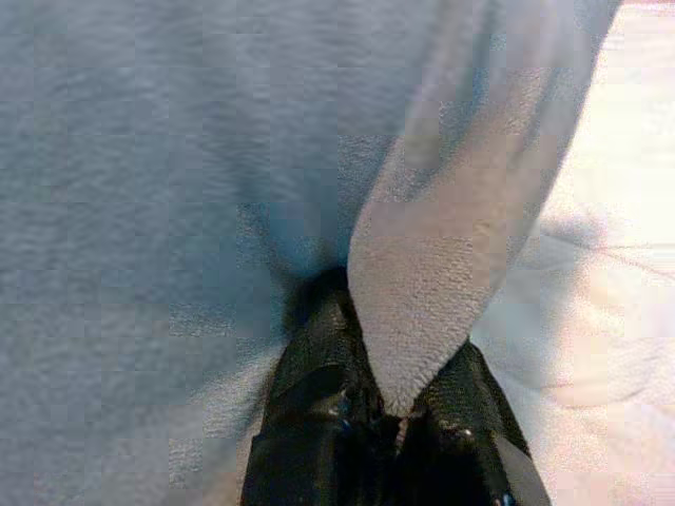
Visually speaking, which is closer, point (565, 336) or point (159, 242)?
point (159, 242)

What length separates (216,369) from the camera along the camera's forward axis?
0.245 feet

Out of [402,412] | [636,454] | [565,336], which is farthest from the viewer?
[565,336]

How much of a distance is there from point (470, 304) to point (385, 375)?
0.02 meters

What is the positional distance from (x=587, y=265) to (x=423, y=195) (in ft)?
0.87

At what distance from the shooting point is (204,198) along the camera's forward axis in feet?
0.20

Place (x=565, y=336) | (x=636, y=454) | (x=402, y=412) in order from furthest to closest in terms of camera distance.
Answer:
(x=565, y=336) > (x=636, y=454) > (x=402, y=412)

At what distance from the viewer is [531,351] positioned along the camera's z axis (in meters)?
0.25

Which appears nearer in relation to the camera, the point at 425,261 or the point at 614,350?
the point at 425,261

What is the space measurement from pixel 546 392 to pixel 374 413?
21.4cm

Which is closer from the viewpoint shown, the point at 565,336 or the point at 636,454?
the point at 636,454

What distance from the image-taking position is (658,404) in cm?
21.7

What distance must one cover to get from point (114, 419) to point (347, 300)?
3.9cm

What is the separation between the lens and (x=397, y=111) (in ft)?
0.23

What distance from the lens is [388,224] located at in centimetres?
7.5

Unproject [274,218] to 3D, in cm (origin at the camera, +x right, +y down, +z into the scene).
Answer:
(-1.0, -0.5, 7.1)

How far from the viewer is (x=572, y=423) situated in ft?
0.72

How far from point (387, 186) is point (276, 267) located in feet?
0.08

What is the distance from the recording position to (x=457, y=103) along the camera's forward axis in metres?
0.08

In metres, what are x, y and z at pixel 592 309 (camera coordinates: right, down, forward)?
(0.160, 0.037, 0.263)

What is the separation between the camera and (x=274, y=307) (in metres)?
0.08

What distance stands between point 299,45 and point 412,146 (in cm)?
2.6

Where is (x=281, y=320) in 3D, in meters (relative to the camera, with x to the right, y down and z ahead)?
(-0.010, 0.014, 0.083)
